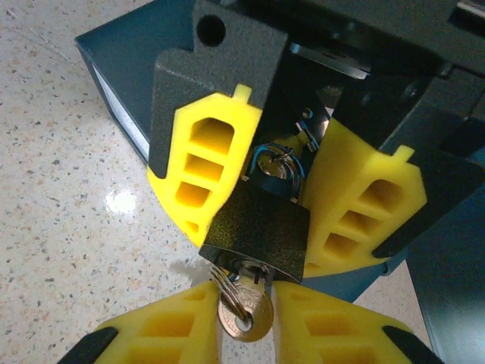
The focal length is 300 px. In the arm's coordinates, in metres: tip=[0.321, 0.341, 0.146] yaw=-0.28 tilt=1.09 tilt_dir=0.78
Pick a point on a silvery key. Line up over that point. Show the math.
Silvery key: at (247, 315)
Spot straight below the gripper: (248, 295)
Error right in the image ~ -0.002 m
Error up in the image ~ -0.006 m
Image right, in the arm's axes = (cos(yaw), sin(yaw)) = (cos(-0.28), sin(-0.28)) = (0.961, -0.276)
Image up, in the arm's axes = (-sin(yaw), cos(yaw)) = (0.276, 0.961)
Move = error right * image right + error up * image up = -0.002 * (0.961, -0.276) + (-0.006) * (0.276, 0.961) = (-0.004, -0.005) m
Goal = tip + move = (0.321, 0.341) + (-0.004, -0.005) = (0.317, 0.336) m
Length of the move = sqrt((-0.004)**2 + (-0.005)**2) = 0.006 m
Already lined up (within 0.02 m)? 0.006 < 0.02, so yes
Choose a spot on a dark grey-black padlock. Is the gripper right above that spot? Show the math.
Dark grey-black padlock: at (258, 227)
Spot straight below the gripper: (248, 295)
Error right in the image ~ -0.006 m, after correcting for the viewing angle (in raw pixels, the point is right of the landing spot)
Error up in the image ~ 0.018 m
Image right, in the arm's axes = (cos(yaw), sin(yaw)) = (cos(-0.28), sin(-0.28)) = (0.961, -0.276)
Image up, in the arm's axes = (-sin(yaw), cos(yaw)) = (0.276, 0.961)
Move = error right * image right + error up * image up = -0.006 * (0.961, -0.276) + 0.018 * (0.276, 0.961) = (-0.001, 0.019) m
Goal = tip + move = (0.321, 0.341) + (-0.001, 0.019) = (0.320, 0.360) m
Length of the move = sqrt((-0.001)**2 + 0.019**2) = 0.019 m
Lined up (within 0.02 m)? 0.019 < 0.02, so yes
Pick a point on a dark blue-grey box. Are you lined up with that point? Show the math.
Dark blue-grey box: at (124, 64)
Spot straight below the gripper: (248, 295)
Error right in the image ~ -0.045 m
Error up in the image ~ 0.084 m
Image right, in the arm's axes = (cos(yaw), sin(yaw)) = (cos(-0.28), sin(-0.28)) = (0.961, -0.276)
Image up, in the arm's axes = (-sin(yaw), cos(yaw)) = (0.276, 0.961)
Move = error right * image right + error up * image up = -0.045 * (0.961, -0.276) + 0.084 * (0.276, 0.961) = (-0.020, 0.093) m
Goal = tip + move = (0.321, 0.341) + (-0.020, 0.093) = (0.301, 0.434) m
Length of the move = sqrt((-0.020)**2 + 0.093**2) = 0.095 m
Lined up (within 0.02 m)? 0.095 >= 0.02, so no
